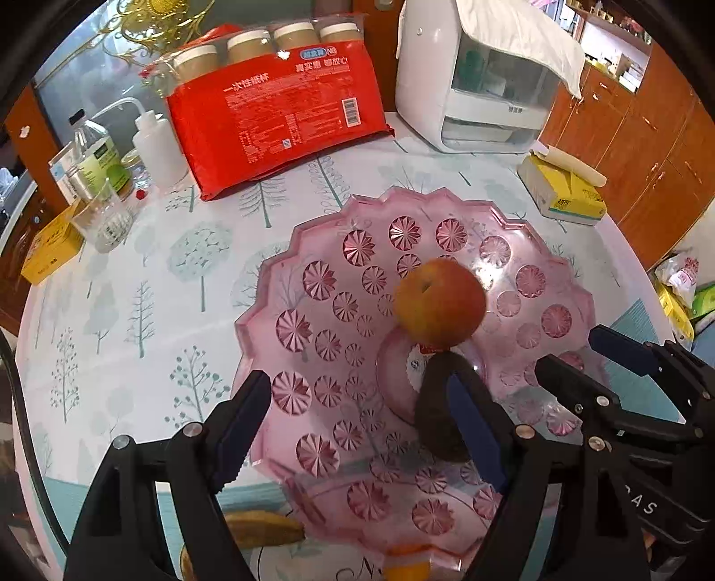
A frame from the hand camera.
Let me know the depth of point (x=515, y=183).
Answer: 13.5 inches
Let me know the depth of point (x=280, y=94).
Answer: 9.6 inches
Let me know the depth of point (x=164, y=265).
Answer: 10.2 inches
Let me know the depth of point (x=436, y=86).
Answer: 10.6 inches
Let me know the depth of point (x=140, y=393).
Answer: 7.6 inches
